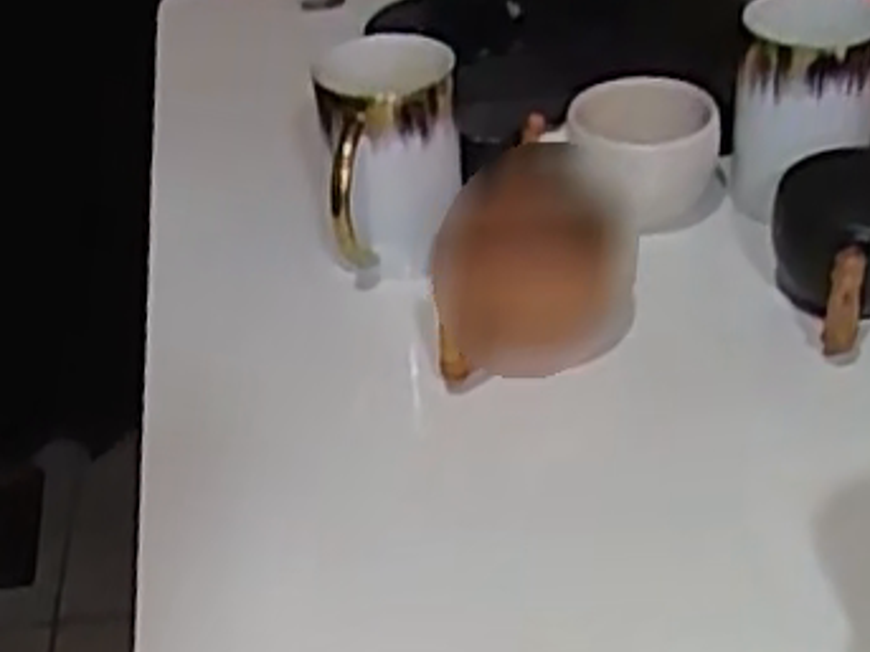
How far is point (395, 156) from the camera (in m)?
0.713
